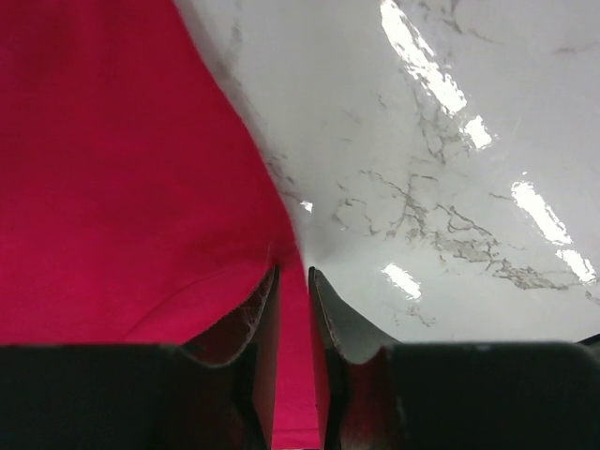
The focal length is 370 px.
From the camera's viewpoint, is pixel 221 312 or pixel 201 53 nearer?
pixel 201 53

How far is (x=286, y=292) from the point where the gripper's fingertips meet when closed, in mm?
19

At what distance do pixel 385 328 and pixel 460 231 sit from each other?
64 millimetres

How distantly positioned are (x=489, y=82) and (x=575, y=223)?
70 millimetres

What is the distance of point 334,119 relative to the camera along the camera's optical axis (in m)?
0.122

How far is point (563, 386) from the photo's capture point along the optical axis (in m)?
0.031

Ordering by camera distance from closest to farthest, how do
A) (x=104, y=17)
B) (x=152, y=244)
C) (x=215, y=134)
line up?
(x=104, y=17)
(x=215, y=134)
(x=152, y=244)

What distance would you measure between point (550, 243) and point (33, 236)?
213mm

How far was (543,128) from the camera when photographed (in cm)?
11.9

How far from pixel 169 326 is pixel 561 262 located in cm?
17.8

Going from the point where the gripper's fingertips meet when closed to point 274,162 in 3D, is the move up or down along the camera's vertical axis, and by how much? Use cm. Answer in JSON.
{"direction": "up", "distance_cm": 4.4}

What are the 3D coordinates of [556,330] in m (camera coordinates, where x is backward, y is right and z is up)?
(-0.175, 0.125, -0.050)

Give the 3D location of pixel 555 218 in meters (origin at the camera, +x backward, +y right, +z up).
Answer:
(-0.139, 0.098, 0.003)

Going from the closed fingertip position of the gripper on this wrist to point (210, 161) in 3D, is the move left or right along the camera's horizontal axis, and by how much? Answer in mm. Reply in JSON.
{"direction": "left", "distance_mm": 29}

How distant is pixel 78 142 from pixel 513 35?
14.2 centimetres

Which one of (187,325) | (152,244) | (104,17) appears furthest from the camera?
(187,325)

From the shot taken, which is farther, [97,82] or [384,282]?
[384,282]

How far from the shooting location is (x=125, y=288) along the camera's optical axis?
0.169m

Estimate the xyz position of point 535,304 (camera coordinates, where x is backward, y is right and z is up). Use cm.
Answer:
(-16.5, 10.8, -3.6)

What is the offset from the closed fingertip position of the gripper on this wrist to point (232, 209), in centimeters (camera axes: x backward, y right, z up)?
(0.8, -2.3, 2.7)

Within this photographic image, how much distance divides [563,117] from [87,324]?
0.221m

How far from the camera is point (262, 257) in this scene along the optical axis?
0.510 ft

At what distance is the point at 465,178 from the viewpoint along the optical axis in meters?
0.131

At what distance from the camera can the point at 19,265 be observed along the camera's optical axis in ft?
0.531

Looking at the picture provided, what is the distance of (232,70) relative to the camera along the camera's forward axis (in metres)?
0.114

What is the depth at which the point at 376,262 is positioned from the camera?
0.156 m
